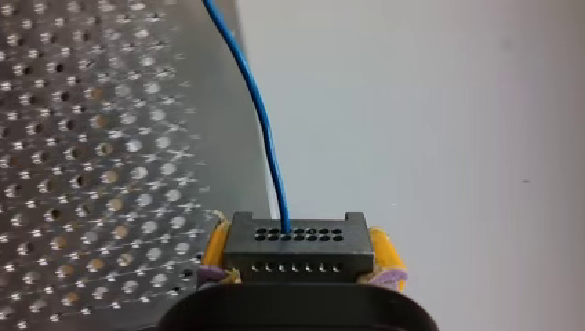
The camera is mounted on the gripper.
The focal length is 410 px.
the spot at pixel [410, 193] compared to the perforated metal bench seen at [83, 138], nearer: The perforated metal bench seen at [83, 138]
the spot at pixel [149, 258] camera depth: 303 mm
the spot at pixel [55, 248] observed depth: 287 mm
